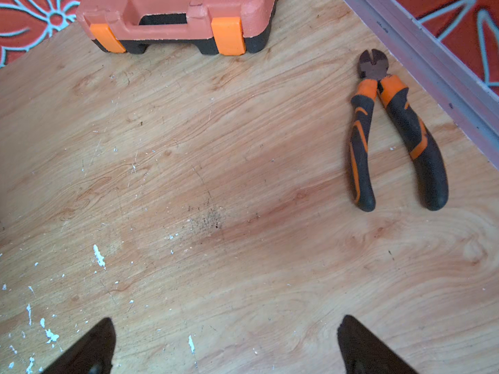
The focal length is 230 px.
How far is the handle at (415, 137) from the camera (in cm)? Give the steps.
Physical span ≈ 12.1 cm
Opposite edges: (390, 75), (443, 206)
Span in the image = √((443 - 390)² + (206 - 75)²) = 141 px
Distance = focal length · physical span / span in the image = 230 · 12.1 / 141 = 19.7 cm
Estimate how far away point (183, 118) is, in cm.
28.9
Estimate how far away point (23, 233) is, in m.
0.30
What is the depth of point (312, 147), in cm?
23.4
